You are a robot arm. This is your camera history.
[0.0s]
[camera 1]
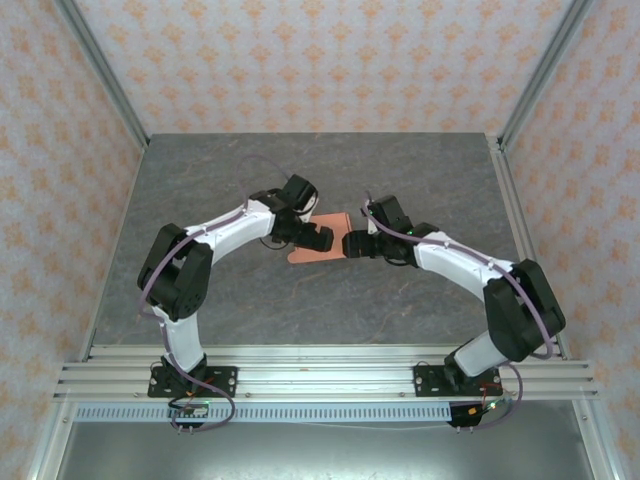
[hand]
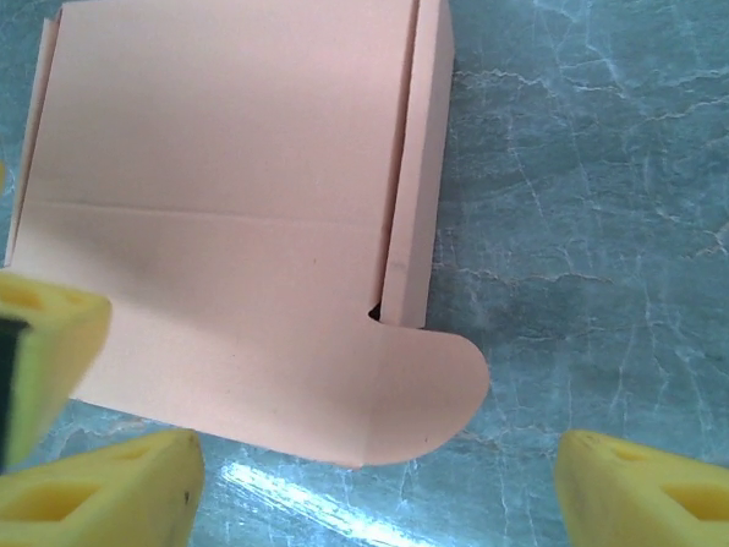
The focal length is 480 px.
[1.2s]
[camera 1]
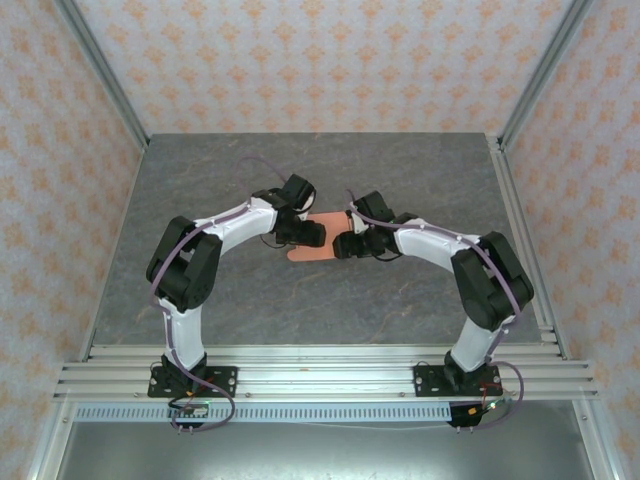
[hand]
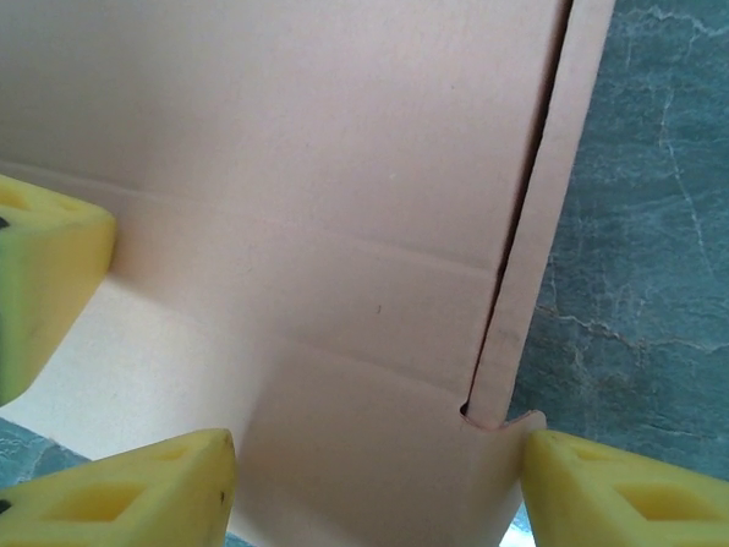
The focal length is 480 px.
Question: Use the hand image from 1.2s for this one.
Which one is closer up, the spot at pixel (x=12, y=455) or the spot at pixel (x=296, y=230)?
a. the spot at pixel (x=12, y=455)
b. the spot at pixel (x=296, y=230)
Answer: b

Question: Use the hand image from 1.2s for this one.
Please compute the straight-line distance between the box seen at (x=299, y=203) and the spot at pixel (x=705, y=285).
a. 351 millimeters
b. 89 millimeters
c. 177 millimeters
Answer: b

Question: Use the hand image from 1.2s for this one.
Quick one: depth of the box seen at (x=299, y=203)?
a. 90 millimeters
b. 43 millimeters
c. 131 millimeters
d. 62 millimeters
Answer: a

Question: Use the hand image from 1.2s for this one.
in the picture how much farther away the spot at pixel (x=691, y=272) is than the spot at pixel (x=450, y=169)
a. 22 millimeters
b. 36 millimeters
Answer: a

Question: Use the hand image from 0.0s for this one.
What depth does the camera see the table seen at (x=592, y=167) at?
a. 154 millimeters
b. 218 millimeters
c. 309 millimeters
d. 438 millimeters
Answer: a

